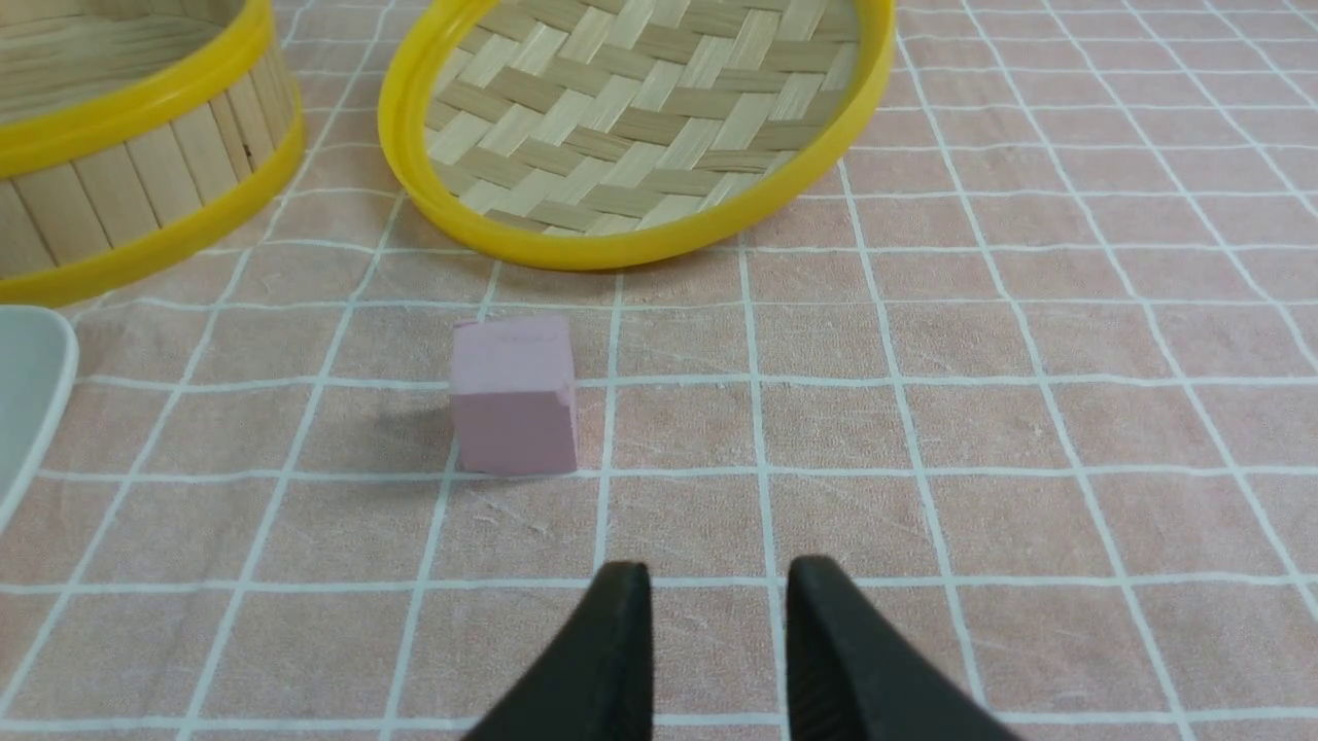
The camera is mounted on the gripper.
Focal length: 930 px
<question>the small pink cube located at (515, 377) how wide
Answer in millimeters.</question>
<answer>about 35 millimeters</answer>
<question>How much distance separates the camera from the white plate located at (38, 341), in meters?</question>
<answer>about 0.302 meters</answer>
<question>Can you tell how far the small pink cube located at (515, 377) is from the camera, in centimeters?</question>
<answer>about 27.0 centimeters</answer>
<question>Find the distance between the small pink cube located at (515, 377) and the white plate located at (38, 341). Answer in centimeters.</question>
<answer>about 16.3 centimeters</answer>
